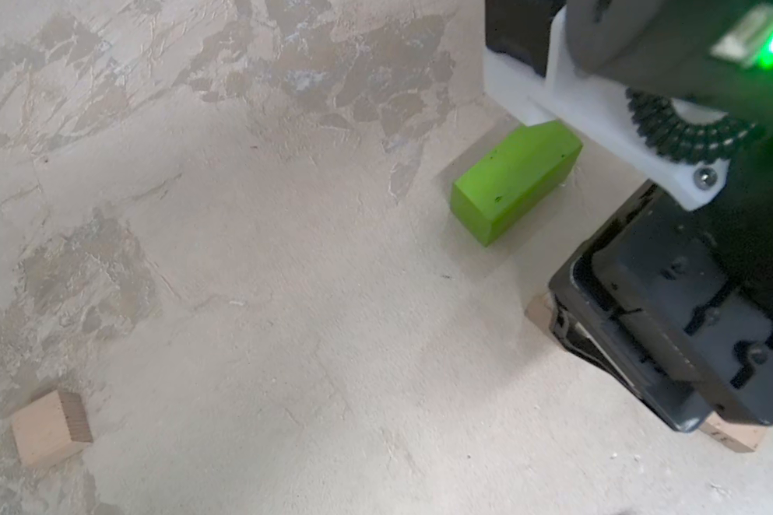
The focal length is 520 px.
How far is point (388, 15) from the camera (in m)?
0.33
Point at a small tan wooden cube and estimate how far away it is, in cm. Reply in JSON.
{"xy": [51, 431], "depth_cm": 27.5}
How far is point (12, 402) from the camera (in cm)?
30.4
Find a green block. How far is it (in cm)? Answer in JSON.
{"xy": [529, 162], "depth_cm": 26.1}
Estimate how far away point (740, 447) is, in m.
0.24
